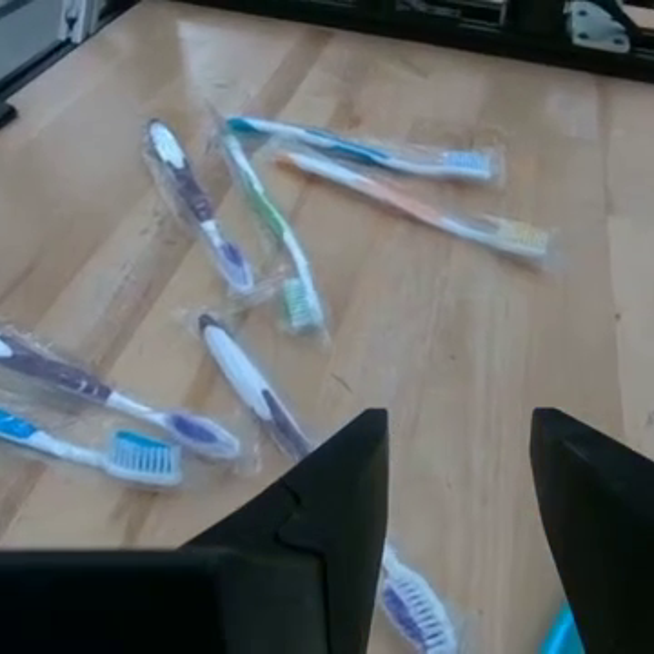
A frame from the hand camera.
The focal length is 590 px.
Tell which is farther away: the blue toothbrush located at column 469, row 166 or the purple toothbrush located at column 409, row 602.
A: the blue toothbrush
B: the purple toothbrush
A
